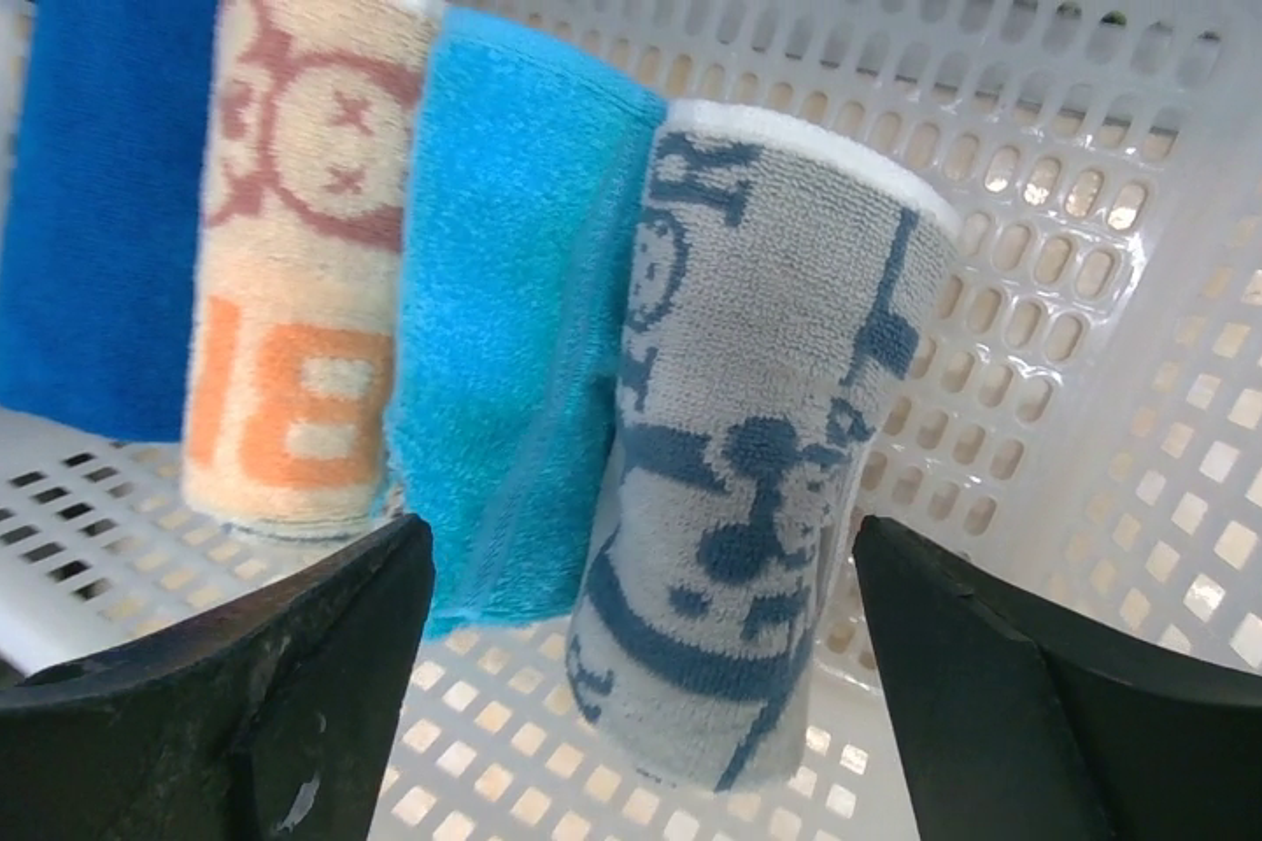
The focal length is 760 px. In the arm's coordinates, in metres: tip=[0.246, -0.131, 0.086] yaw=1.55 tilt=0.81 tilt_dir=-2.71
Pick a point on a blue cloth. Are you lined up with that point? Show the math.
Blue cloth: pixel (93, 302)
Going straight down, the gripper lands at: (653, 527)
Offset right in the image ≈ -0.155 m
Offset up in the image ≈ 0.043 m
Image right, in the arm's axes = (cos(yaw), sin(yaw)) = (cos(1.55), sin(1.55)) = (0.021, 1.000)
Image up, in the arm's axes = (-sin(yaw), cos(yaw)) = (-1.000, 0.021)
Move = offset right · image right + offset up · image up = -0.155 · (0.021, 1.000) + 0.043 · (-1.000, 0.021) = (-0.046, -0.154) m
Goal = tip + move = (0.246, -0.131) + (-0.046, -0.154) = (0.200, -0.285) m
Distance to move = √((-0.046)² + (-0.154)²) = 0.161 m
Lined up (within 0.02 m)? 0.161 ≥ 0.02, so no
